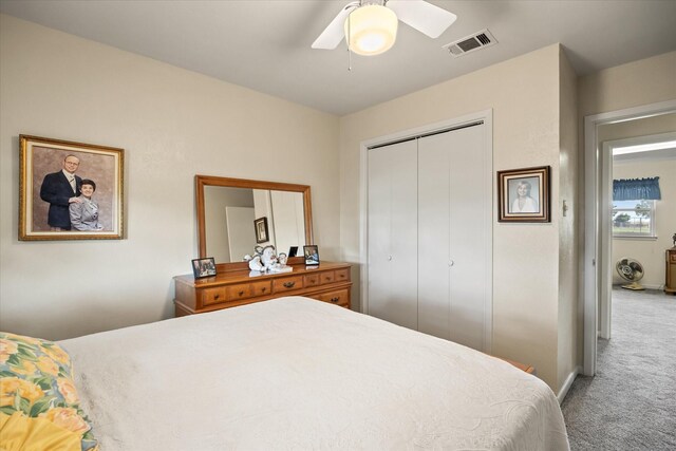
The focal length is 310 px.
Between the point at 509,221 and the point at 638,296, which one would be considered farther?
the point at 638,296

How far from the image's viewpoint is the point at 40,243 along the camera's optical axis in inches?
79.7

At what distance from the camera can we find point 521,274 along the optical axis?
241cm

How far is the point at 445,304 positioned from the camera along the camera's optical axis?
290cm

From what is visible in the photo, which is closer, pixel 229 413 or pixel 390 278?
pixel 229 413

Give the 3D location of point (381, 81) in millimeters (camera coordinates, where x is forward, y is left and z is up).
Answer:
(2871, -401, 1315)

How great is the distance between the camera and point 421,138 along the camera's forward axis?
3104 millimetres

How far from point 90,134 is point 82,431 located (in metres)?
2.17

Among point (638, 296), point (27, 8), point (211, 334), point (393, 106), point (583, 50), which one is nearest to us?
point (211, 334)

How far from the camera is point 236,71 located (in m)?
2.68

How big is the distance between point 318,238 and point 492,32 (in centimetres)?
246

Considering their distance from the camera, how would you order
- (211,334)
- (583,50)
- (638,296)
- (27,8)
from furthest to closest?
(638,296) > (583,50) > (27,8) > (211,334)

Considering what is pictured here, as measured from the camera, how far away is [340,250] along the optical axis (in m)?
3.86

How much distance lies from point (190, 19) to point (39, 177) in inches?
55.1

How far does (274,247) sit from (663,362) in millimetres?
3745

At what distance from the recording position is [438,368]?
3.79ft

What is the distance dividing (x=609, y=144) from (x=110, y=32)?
15.1 ft

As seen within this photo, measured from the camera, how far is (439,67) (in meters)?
2.59

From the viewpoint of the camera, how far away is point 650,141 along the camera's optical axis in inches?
128

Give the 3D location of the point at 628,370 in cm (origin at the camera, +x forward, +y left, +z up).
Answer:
(274, -254, -126)

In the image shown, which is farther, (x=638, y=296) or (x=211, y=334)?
(x=638, y=296)

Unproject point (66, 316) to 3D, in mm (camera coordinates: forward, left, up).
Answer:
(2104, 1825, -609)

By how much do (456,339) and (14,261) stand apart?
10.8 feet
